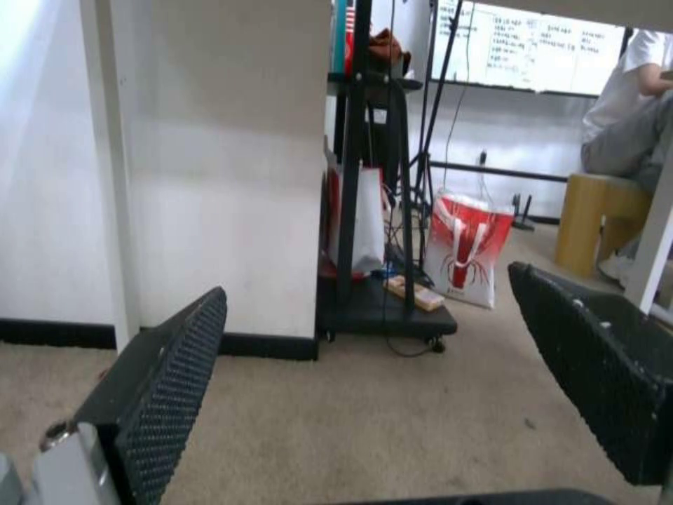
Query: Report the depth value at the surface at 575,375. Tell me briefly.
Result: 0.085 m, roughly.
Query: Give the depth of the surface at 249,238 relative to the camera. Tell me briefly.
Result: Roughly 0.832 m from the viewpoint.
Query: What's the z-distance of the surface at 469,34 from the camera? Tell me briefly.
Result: About 2.426 m.
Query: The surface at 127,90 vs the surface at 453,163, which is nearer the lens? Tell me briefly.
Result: the surface at 127,90
